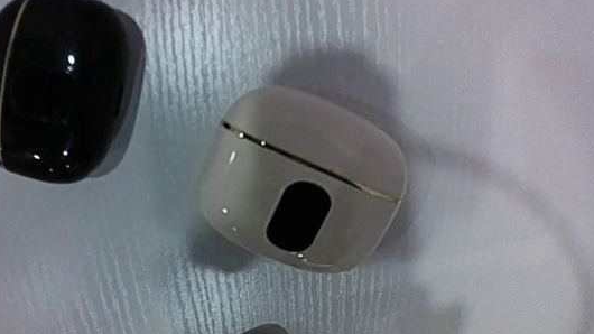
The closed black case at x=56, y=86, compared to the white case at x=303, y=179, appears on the left side in the image.
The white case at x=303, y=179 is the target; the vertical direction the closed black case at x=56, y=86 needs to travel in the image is down.
